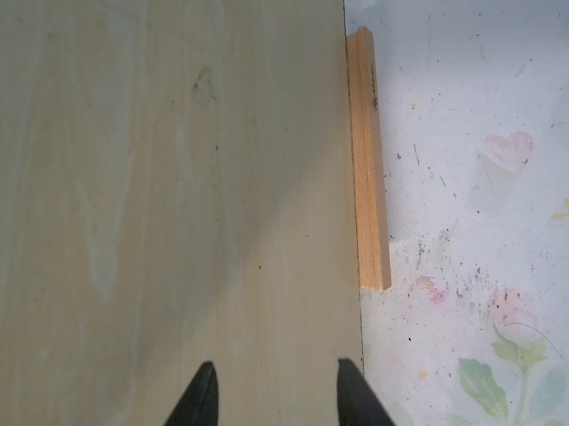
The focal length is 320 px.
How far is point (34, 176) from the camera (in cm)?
9.1
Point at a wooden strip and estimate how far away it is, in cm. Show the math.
Position in the image: (362, 60)
Edge pixels: (358, 29), (375, 289)
Size in pixels = √((375 - 358)² + (289 - 29)²) = 261 px
Physical size ≈ 19.3 cm
Distance from the camera = focal length × physical size / size in pixels = 320 × 19.3 / 261 = 23.7 cm
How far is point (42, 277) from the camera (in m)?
0.09
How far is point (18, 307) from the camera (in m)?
0.09
